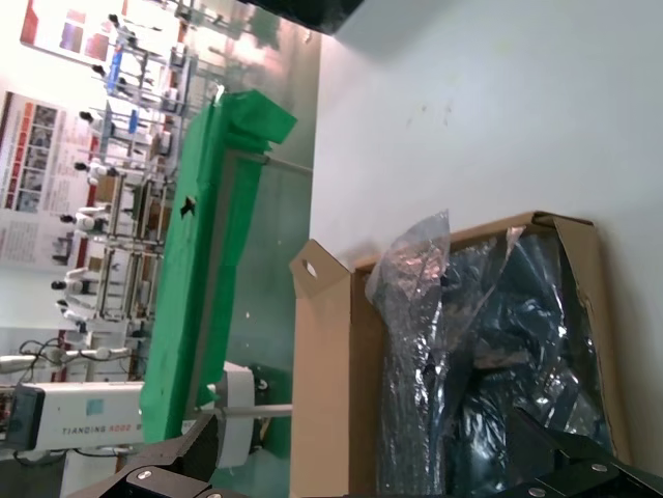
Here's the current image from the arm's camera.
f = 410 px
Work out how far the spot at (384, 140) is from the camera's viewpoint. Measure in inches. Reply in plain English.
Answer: The camera is separated from the spot at (384, 140) by 16.8 in.
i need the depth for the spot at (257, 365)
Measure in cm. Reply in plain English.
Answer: In camera coordinates, the spot at (257, 365) has a depth of 255.3 cm.
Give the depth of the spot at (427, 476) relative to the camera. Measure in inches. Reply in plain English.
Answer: Looking through the camera, the spot at (427, 476) is about 10.5 in away.
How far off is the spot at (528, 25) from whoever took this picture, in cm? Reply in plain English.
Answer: Measured from the camera, the spot at (528, 25) is 29.1 cm away.
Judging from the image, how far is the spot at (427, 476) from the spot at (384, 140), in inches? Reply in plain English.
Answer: The spot at (427, 476) and the spot at (384, 140) sit about 12.1 in from each other.
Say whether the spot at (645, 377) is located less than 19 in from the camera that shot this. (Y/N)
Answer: Y.
